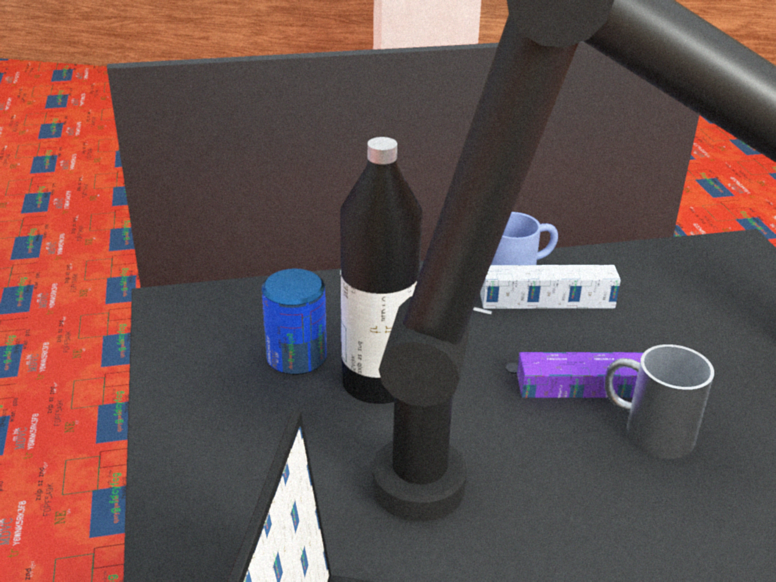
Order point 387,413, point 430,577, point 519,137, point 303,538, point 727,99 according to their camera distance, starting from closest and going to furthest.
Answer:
point 727,99
point 519,137
point 303,538
point 430,577
point 387,413

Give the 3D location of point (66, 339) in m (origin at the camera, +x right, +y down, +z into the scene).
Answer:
(-0.813, 0.123, 2.394)

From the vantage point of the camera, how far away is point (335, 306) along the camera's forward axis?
1.267 meters

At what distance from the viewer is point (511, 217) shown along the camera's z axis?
1.331 meters

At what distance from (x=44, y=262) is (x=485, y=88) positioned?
222.6 centimetres

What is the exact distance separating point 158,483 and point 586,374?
1.623 feet

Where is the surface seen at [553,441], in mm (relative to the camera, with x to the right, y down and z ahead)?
(185, 168, 1057)

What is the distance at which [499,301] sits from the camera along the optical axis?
1.262m

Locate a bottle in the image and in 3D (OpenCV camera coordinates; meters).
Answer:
(376,266), at (-0.012, -0.026, 0.998)

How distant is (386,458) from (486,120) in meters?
0.402

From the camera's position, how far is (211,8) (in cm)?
374.5

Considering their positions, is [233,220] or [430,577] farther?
[233,220]

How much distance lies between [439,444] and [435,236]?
0.756 ft

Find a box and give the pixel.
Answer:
[550,286]

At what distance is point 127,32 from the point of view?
12.642 feet

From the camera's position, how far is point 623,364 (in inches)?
41.06

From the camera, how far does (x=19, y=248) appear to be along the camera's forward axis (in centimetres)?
275.3

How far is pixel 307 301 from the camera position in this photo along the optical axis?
108.8 centimetres

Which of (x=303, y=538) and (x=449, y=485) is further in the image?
(x=449, y=485)
